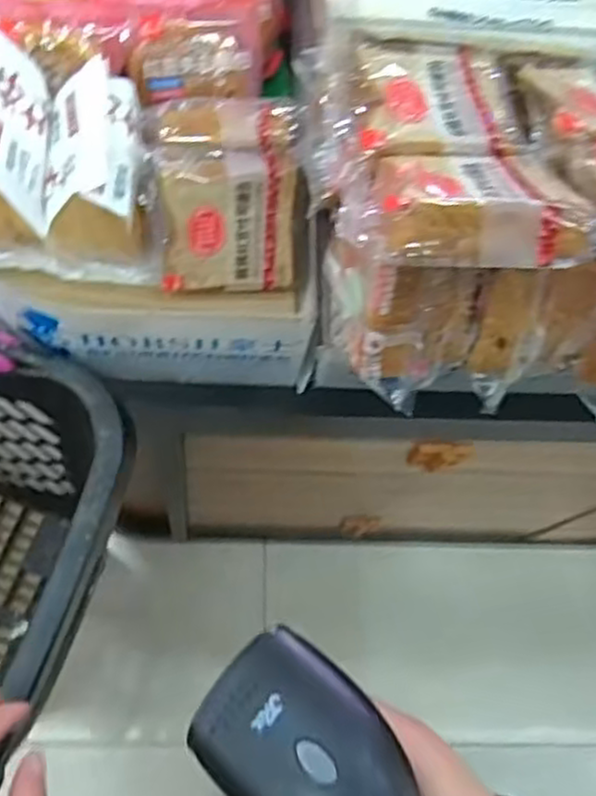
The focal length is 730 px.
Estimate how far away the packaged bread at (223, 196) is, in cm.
57.4
